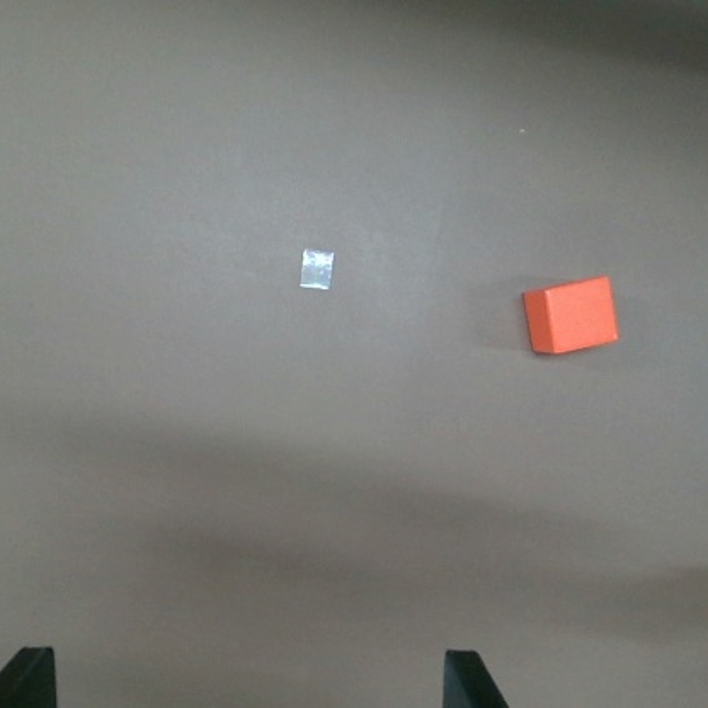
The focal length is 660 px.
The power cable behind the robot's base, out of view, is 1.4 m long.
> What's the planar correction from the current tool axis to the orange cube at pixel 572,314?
Slide 21.8 centimetres right and 10.9 centimetres up.
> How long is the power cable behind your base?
The power cable behind my base is 1.4 m long.
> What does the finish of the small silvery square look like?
It looks shiny and slightly crinkled, with uneven bright reflections.
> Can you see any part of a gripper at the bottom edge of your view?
Yes, two dark gripper tips show at the bottom edge.
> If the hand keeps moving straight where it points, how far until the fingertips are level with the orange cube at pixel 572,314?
Looks like 33.7 centimetres.
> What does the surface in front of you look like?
It is a plain, smooth grey surface with some soft shadows across it.
